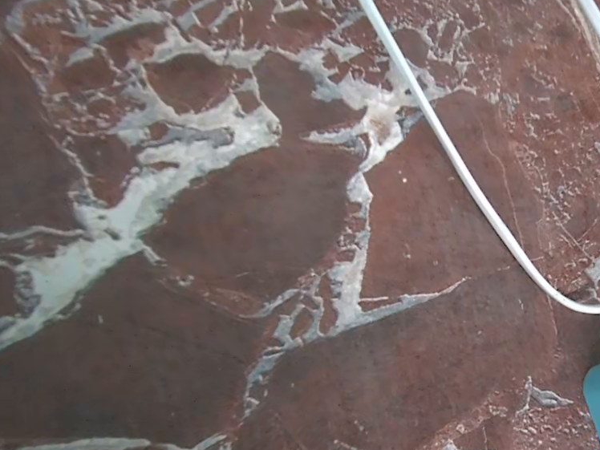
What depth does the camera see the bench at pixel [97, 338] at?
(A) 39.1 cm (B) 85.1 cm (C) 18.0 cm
(C)
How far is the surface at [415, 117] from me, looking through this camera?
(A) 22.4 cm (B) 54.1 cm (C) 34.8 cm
(A)
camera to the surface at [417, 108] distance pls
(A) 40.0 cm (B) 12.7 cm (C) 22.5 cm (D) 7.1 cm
(C)
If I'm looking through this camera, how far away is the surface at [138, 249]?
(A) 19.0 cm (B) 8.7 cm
(A)
